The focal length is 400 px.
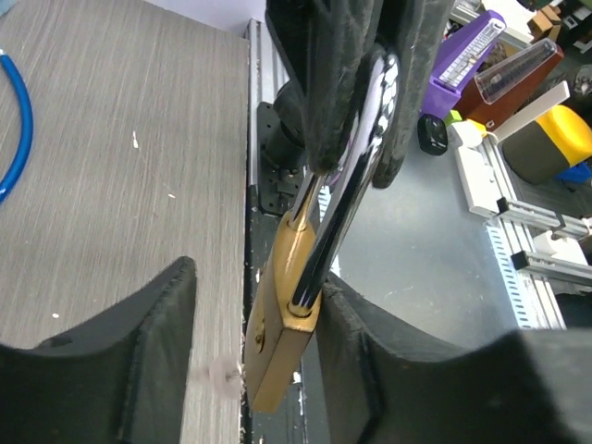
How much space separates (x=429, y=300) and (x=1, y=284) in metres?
0.540

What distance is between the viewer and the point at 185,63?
0.600 metres

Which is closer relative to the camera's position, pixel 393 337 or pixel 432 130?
pixel 393 337

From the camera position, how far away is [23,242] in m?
0.376

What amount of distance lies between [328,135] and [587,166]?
3.956 metres

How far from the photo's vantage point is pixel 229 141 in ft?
1.862

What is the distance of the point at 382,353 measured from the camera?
7.1cm

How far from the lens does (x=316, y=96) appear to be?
102 millimetres

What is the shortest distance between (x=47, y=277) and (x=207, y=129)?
0.943 ft

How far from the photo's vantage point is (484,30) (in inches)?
28.63

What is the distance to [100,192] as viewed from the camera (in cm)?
43.9

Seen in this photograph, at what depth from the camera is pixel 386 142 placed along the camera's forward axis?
0.095 meters

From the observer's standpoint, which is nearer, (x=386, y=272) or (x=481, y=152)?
(x=386, y=272)

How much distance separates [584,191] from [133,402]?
3.763m

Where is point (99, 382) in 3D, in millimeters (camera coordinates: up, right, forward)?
(-24, -30, 58)

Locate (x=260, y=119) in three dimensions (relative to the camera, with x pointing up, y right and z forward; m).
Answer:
(0.152, -0.054, 0.594)

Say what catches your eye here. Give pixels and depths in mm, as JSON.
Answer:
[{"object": "padlock", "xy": [284, 324], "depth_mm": 113}]

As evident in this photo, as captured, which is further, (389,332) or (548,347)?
(389,332)
